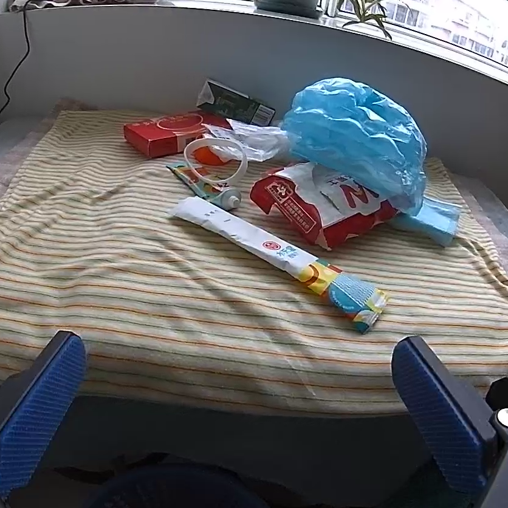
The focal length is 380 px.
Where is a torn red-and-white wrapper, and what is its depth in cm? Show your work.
Position in the image: (319, 206)
Edges: (266, 174), (367, 232)
Size in pixels = √((367 − 266)² + (232 − 174)²) = 116 px
True size ≈ 10.7 cm
Depth = focal length × true size ÷ size in pixels = 380 × 10.7 ÷ 116 = 35.1 cm
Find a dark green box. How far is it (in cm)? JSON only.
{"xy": [234, 100], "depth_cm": 48.3}
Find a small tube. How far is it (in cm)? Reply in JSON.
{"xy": [210, 191], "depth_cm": 36.7}
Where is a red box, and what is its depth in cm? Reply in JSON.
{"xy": [168, 130], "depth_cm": 43.0}
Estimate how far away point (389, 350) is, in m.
0.24
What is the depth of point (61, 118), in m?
0.50
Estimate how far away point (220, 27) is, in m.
0.47
